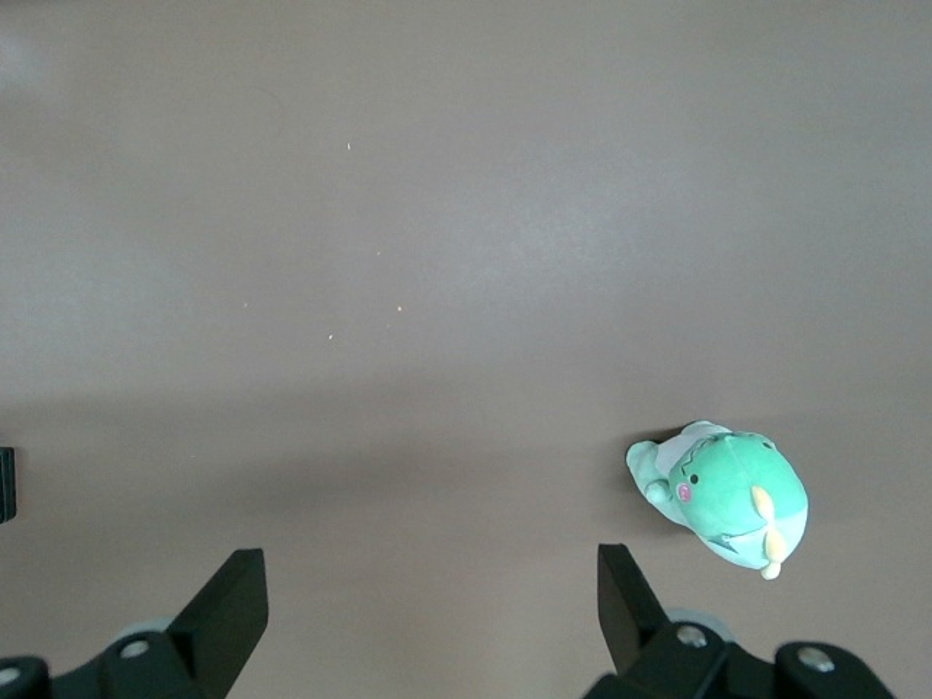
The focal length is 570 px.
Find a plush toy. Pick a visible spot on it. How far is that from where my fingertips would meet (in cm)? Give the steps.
Where the fingertips would meet: pixel (432, 556), depth ≈ 16.4 cm
Plush toy: pixel (720, 481), depth ≈ 45.3 cm
Ahead = object depth - fingertip depth = 45.3 - 16.4 = 28.9 cm
Right of the fingertips ≈ 21.3 cm
Down from the fingertips ≈ 4.5 cm
Total distance = sqrt(ahead^2 + right^2 + down^2) = sqrt(28.9^2 + 21.3^2 + 4.5^2) = 36.2 cm
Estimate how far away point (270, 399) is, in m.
0.618
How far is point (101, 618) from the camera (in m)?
0.640
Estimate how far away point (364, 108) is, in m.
0.585
